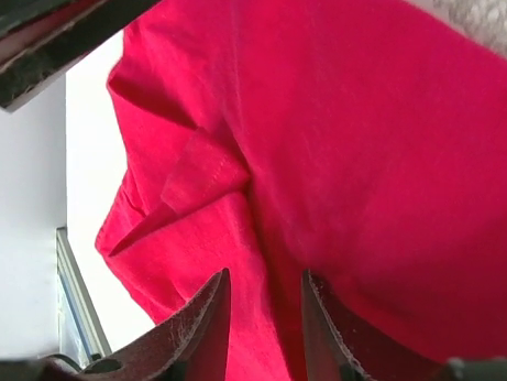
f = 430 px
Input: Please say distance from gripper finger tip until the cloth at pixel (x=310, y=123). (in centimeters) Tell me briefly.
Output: Right now, the cloth at pixel (x=310, y=123) is 5.6 cm from the gripper tips.
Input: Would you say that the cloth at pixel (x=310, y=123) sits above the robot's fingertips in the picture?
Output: Yes.
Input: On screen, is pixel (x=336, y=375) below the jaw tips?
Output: Yes.
